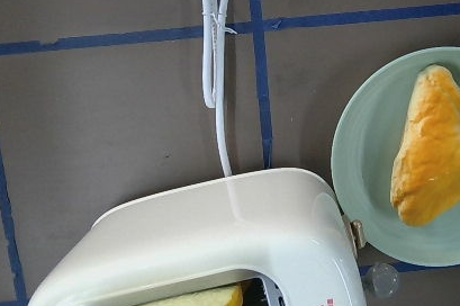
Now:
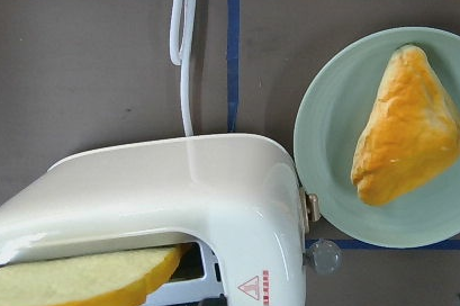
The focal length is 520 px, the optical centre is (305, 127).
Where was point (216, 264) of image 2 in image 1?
[280, 298]
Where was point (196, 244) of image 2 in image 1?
[258, 280]
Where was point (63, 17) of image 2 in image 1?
[97, 74]
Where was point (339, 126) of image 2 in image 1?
[372, 151]
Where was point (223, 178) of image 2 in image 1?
[275, 212]
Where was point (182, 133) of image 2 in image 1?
[221, 173]
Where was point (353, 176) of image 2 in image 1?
[393, 198]
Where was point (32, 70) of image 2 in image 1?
[70, 128]
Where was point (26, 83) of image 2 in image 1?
[65, 141]
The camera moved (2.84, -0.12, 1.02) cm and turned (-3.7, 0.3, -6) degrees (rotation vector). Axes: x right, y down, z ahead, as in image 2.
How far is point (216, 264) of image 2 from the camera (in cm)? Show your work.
Same point in image 1: (280, 298)
Lens distortion: small
With the camera's turn undone = (280, 298) rotated by (3.7, -0.3, 6) degrees = (262, 258)
Parallax in x = 262 - 216 = 46 px
Pixels from centre = 262 - 305 = -43 px
Depth = (focal length * move right - pixels from centre * move ahead) / parallax = (520 * 2.84 - (-43) * 1.02) / 46 = (1476.8 - (-43.86)) / 46 = 1520.66 / 46 = 33.1 cm
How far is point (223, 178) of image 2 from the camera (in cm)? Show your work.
Same point in image 1: (275, 212)
Lens distortion: small
With the camera's turn undone = (275, 212) rotated by (3.7, -0.3, 6) degrees = (266, 174)
Parallax in x = 266 - 223 = 43 px
Pixels from centre = 266 - 305 = -39 px
Depth = (focal length * move right - pixels from centre * move ahead) / parallax = (520 * 2.84 - (-39) * 1.02) / 43 = (1476.8 - (-39.78)) / 43 = 1516.58 / 43 = 35.3 cm
